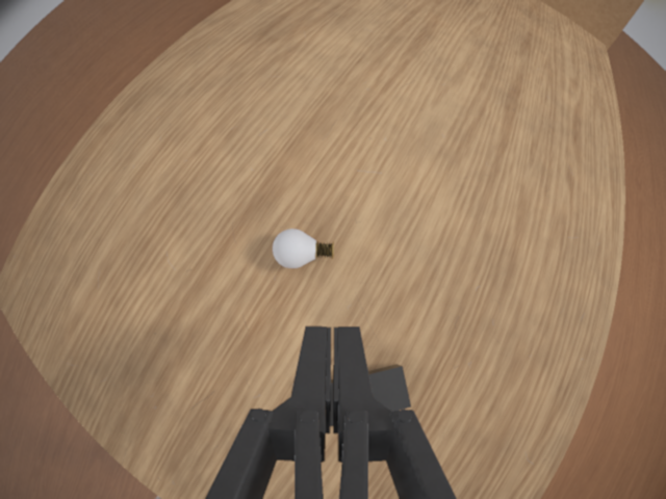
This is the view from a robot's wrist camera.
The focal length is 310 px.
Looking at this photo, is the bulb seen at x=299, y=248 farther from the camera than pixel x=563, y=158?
Nope
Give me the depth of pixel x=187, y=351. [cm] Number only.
22.3
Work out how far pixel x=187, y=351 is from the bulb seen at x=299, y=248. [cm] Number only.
12.6
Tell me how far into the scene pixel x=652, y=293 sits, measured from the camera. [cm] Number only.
92.7
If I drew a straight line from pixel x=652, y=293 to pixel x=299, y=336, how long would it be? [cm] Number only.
176.8
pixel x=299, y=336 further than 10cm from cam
Yep
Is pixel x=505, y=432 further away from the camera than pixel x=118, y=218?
Nope
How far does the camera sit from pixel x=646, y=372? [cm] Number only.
81.8
